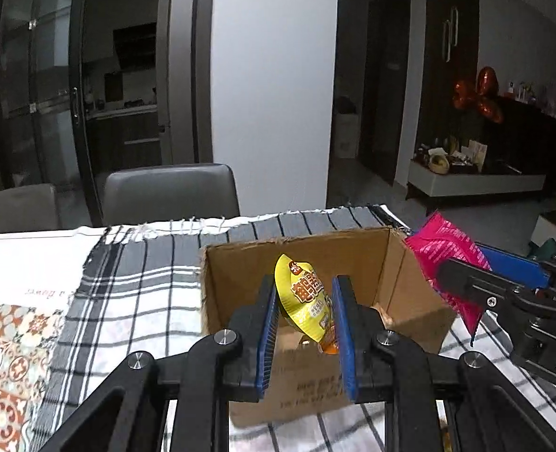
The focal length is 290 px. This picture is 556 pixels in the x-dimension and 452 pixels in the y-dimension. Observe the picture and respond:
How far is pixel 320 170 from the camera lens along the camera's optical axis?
1493mm

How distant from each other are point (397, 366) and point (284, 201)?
149.1cm

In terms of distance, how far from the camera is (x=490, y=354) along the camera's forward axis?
30.6 centimetres

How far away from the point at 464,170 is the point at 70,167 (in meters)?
2.909

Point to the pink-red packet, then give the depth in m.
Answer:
[442, 248], 0.137 m

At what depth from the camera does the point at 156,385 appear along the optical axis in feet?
0.219

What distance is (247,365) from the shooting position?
74 mm

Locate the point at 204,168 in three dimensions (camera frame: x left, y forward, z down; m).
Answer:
(0.189, 0.714, -0.143)

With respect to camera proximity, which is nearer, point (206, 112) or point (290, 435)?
point (290, 435)

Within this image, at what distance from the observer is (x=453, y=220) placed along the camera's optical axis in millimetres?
2134

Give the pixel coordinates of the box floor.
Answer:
(385, 316)

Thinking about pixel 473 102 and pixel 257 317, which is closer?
pixel 257 317

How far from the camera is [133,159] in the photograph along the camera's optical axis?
3042mm

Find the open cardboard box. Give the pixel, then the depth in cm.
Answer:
[239,281], 33.2 cm

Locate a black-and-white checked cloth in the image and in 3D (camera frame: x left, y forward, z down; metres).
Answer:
(135, 290), at (0.249, 0.453, 0.114)

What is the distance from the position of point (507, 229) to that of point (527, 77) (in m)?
1.880

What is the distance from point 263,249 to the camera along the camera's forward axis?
0.317 metres

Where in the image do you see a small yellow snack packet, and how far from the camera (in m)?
(305, 297), 0.106 m

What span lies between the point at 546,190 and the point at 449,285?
3.920 m

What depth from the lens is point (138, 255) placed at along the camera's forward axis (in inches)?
21.48

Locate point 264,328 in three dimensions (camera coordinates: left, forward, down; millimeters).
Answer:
(5, 88, 32)

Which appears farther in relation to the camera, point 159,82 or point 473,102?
point 473,102
